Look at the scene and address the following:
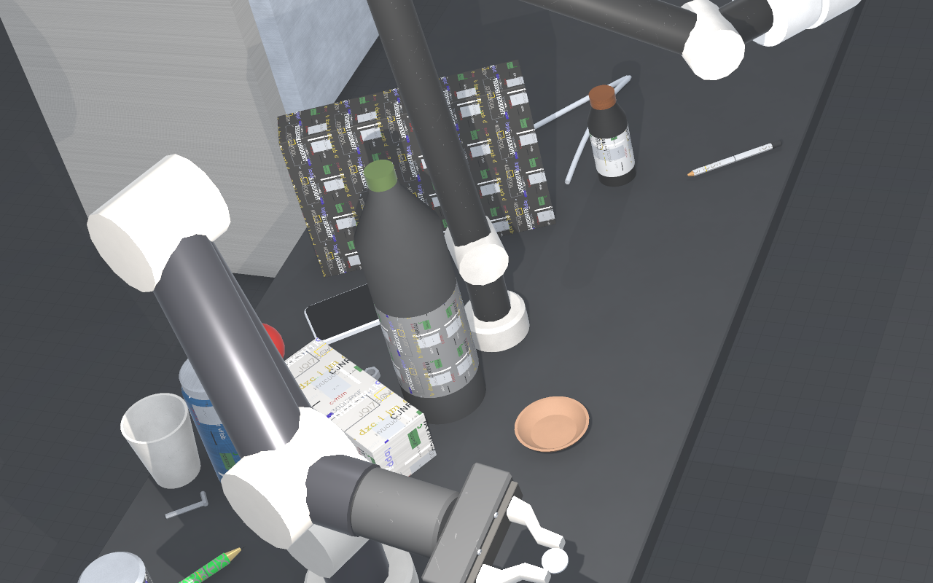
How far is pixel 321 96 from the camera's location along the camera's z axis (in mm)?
3729

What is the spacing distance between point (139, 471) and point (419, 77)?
57.50 inches

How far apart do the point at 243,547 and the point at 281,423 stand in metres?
0.377

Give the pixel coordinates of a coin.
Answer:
[555,560]

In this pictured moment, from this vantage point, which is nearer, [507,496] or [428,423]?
[507,496]

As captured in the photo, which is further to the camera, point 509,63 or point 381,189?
point 509,63

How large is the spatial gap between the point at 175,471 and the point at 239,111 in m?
1.257

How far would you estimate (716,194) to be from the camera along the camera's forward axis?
2.184m

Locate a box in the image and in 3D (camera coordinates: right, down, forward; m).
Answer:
(385,132), at (-0.089, -0.176, 2.093)

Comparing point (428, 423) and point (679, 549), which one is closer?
point (428, 423)

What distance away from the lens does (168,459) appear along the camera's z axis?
1971 millimetres

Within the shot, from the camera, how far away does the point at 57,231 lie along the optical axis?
3.656 meters

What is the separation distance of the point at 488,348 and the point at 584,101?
44.7cm

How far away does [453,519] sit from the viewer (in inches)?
60.11

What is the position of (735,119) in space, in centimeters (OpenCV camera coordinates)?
(32.3, -20.8, 228.2)

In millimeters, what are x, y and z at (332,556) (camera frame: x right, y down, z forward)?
(-121, 240, 1715)

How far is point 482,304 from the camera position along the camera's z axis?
2.033 meters

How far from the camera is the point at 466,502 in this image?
5.028ft

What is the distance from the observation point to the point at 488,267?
1989mm
